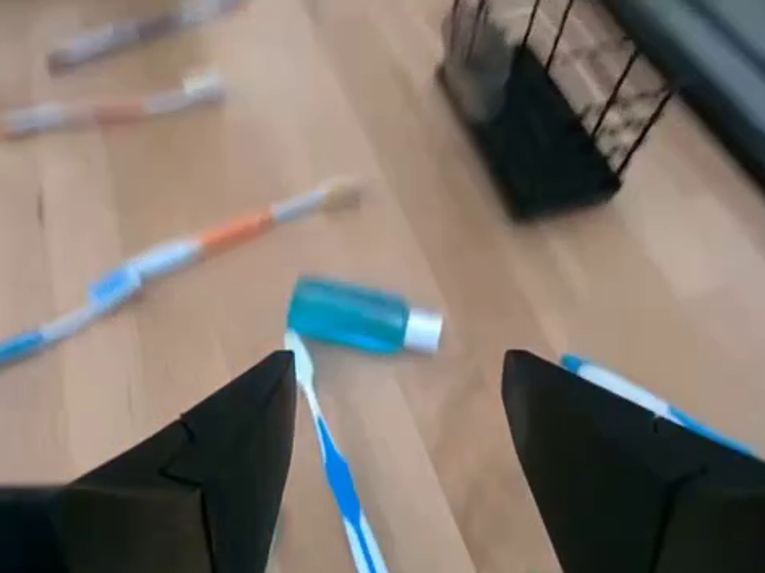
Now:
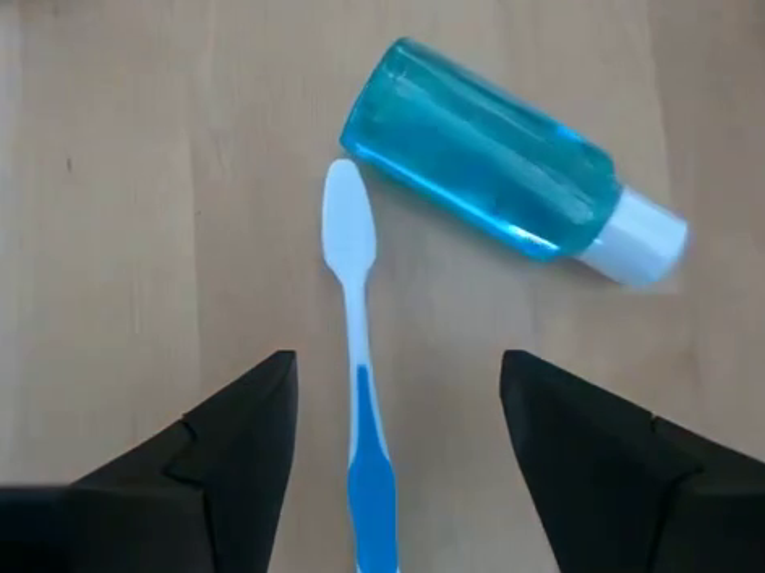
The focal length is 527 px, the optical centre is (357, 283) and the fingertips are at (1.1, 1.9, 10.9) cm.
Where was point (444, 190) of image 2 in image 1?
[341, 332]
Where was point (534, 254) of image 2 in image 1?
[387, 350]
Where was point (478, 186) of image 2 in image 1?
[356, 326]
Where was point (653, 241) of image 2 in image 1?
[430, 327]
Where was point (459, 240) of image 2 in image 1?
[356, 354]
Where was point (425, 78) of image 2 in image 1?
[319, 287]
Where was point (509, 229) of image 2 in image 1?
[374, 342]
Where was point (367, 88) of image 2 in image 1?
[293, 299]
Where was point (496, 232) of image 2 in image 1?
[370, 345]
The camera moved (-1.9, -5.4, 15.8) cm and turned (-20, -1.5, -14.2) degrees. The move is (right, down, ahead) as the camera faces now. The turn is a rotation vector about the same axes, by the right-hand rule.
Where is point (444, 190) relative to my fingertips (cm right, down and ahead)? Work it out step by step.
Match in image 1: (341, 332)
Lens distortion: small
Without the rotation = (341, 332) rotated by (20, 1.5, 14.2) degrees = (366, 143)
Disparity in x = 366 - 444 = -78 px
Pixels from centre = 366 - 357 = 9 px
Depth = (focal length × move right - pixels from centre × move ahead) / disparity = (527 × (-1.9) - 9 × 15.8) / (-78) = (-1001.3 - 142.2) / (-78) = -1143.5 / (-78) = 14.7 cm
Right of the camera = (x - centre x) × depth / focal length = (444 - 357) × 14.7 / 527 = 2.4 cm
Down from the camera = (y - centre y) × depth / focal length = (190 - 283) × 14.7 / 527 = -2.6 cm
Offset = (right, down, depth) - fingertips = (2.4, -2.6, 14.7) - (1.1, 1.9, 10.9) = (1.3, -4.5, 3.8) cm
Would the fingertips close on that exact spot? no
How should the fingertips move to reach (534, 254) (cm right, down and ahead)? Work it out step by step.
Match in image 1: (387, 350)
Lens distortion: small
Without the rotation = (387, 350) rotated by (20, 1.5, 14.2) degrees = (407, 173)
Disparity in x = 407 - 534 = -127 px
Pixels from centre = 407 - 357 = 50 px
Depth = (focal length × move right - pixels from centre × move ahead) / disparity = (527 × (-1.9) - 50 × 15.8) / (-127) = (-1001.3 - 790) / (-127) = -1791.3 / (-127) = 14.1 cm
Right of the camera = (x - centre x) × depth / focal length = (534 - 357) × 14.1 / 527 = 4.7 cm
Down from the camera = (y - centre y) × depth / focal length = (254 - 283) × 14.1 / 527 = -0.8 cm
Offset = (right, down, depth) - fingertips = (4.7, -0.8, 14.1) - (1.1, 1.9, 10.9) = (3.6, -2.7, 3.2) cm
Would the fingertips close on that exact spot? no
